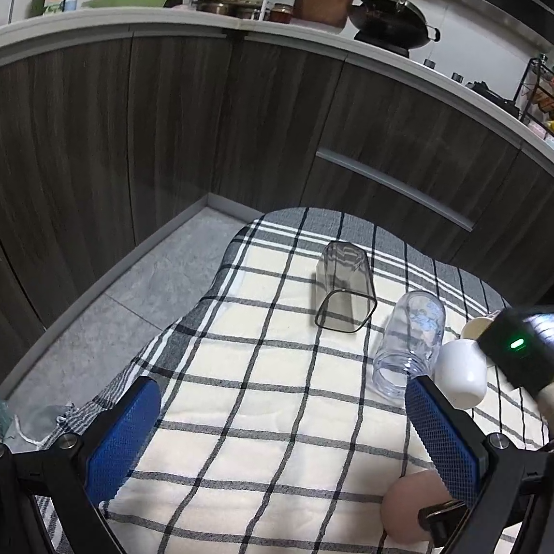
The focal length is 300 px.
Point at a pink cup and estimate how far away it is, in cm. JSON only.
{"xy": [406, 507], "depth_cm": 18.2}
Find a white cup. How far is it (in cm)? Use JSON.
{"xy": [459, 378], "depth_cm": 26.9}
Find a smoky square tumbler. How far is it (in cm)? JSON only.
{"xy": [343, 287], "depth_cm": 29.7}
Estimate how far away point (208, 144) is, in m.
0.974
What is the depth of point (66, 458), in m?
0.054
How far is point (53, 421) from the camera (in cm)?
17.3
